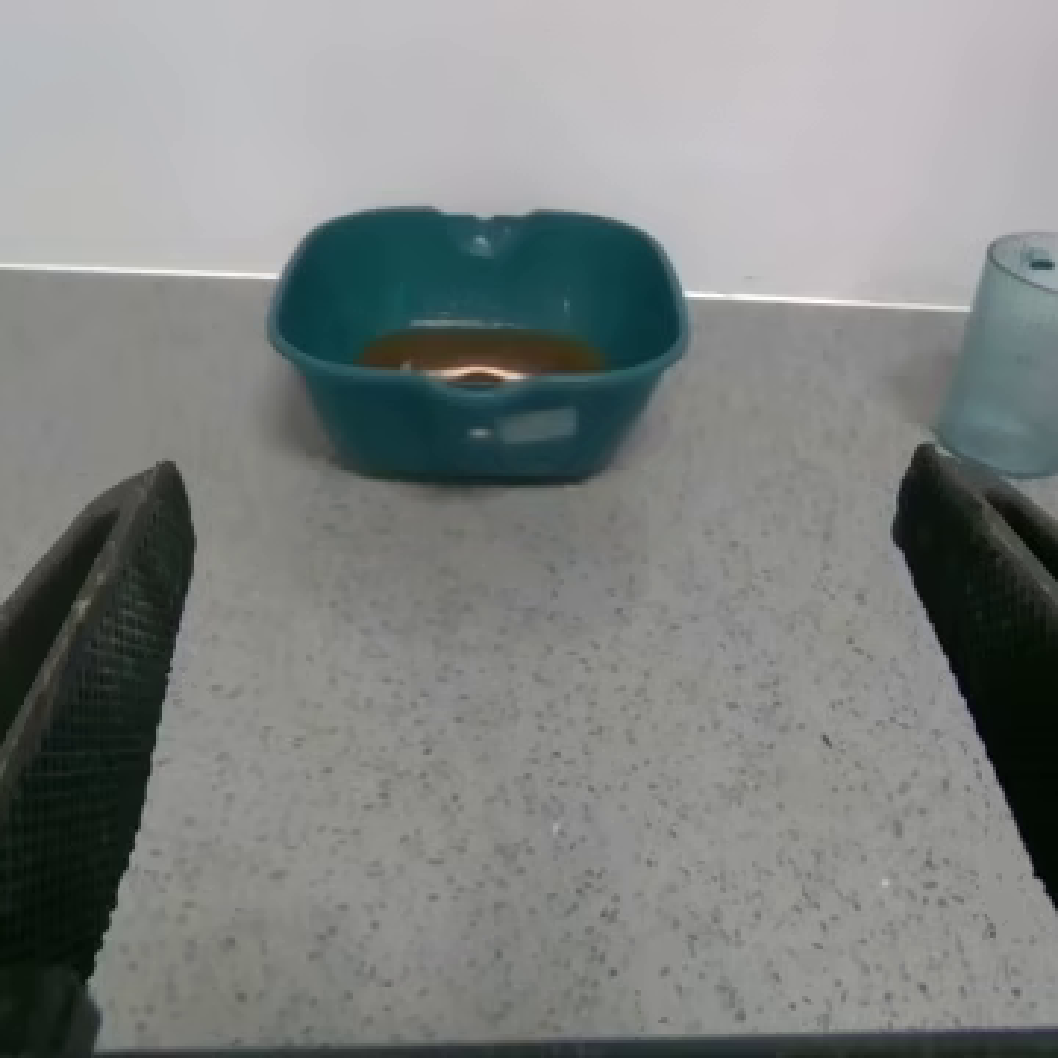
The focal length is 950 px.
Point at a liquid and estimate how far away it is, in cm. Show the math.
Pixel: (471, 357)
Opposite edges: (360, 357), (601, 357)
Size in the image = 601 - 360 = 241 px
Physical size ≈ 14.9 cm
Distance from the camera = focal length × physical size / size in the image = 950 × 14.9 / 241 = 58.7 cm
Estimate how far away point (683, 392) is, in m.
0.579
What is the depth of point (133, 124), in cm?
64.5
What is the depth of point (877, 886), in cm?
32.4
